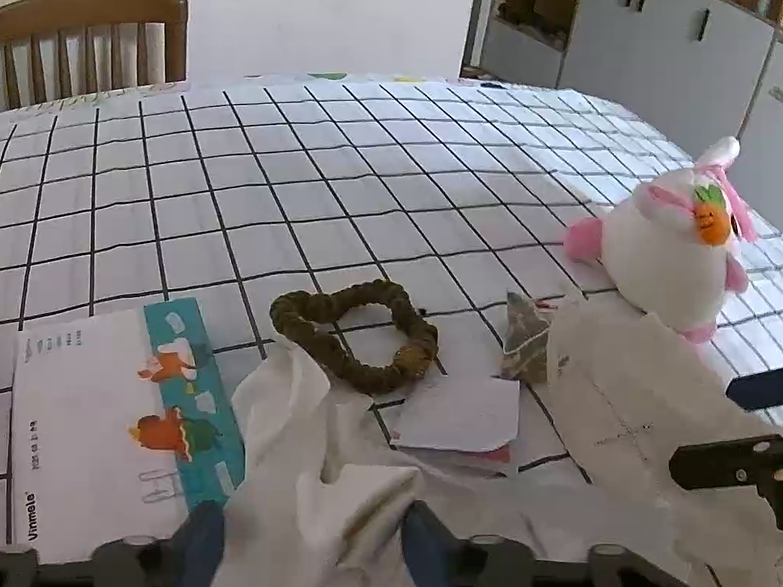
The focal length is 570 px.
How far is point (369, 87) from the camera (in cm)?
49.4
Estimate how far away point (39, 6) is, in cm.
75.6
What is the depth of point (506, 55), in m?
2.530
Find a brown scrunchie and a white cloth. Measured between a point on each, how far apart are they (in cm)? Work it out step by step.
Brown scrunchie: pixel (295, 314), depth ≈ 24.0 cm
White cloth: pixel (629, 395), depth ≈ 22.6 cm
Offset in the image plane ≈ 15.4 cm
Depth offset = 24.0 − 22.6 = 1.4 cm
Distance = √(offset in the image plane² + depth offset²) = √(15.4² + 1.4²) = 15.5 cm
